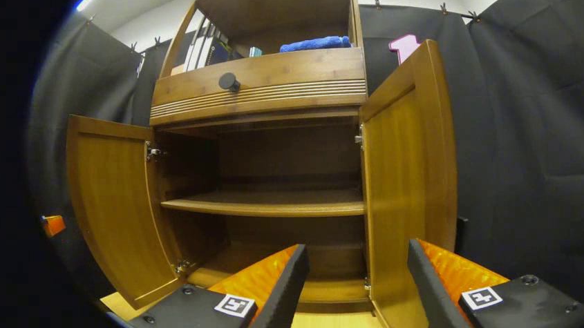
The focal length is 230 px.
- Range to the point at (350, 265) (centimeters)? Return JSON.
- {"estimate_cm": 70.3}
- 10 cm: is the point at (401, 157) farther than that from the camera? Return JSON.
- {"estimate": true}
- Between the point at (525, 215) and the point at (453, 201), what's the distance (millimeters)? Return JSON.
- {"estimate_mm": 974}
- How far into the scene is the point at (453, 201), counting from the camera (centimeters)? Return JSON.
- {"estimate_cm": 14.1}
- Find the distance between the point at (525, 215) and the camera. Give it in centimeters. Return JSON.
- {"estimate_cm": 53.5}
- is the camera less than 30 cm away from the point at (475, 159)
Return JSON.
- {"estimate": false}
